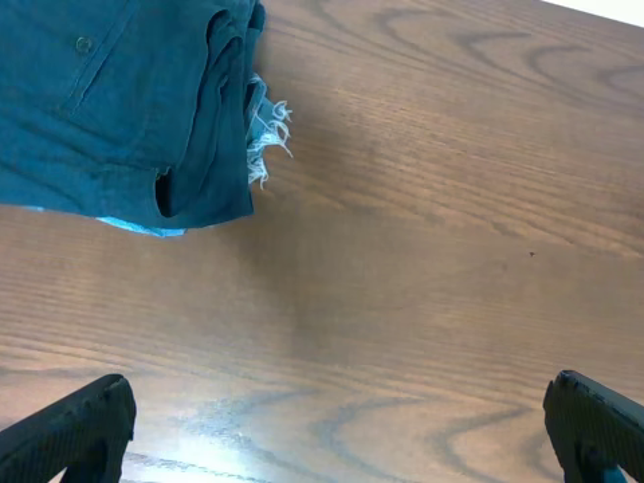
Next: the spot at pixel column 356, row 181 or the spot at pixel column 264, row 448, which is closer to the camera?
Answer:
the spot at pixel column 264, row 448
